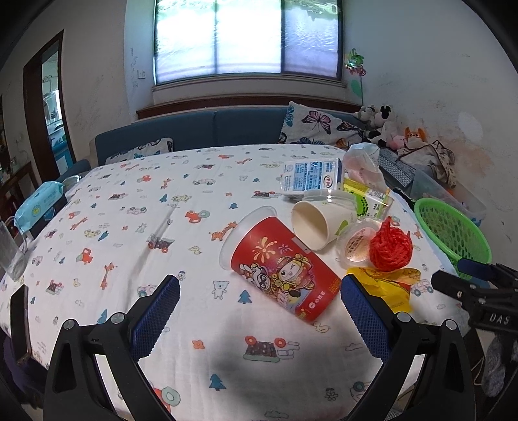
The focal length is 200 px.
In a nearest-first ordering of the red printed cup at pixel column 261, row 250 and the white paper cup at pixel column 317, row 222 by distance from the camera, would placing the white paper cup at pixel column 317, row 222 first be wrong or correct? -> Wrong
Suppose you list the objects from nearest to farthest relative to the camera. Is the white paper cup at pixel column 317, row 222 listed later than the red printed cup at pixel column 261, row 250? -> Yes
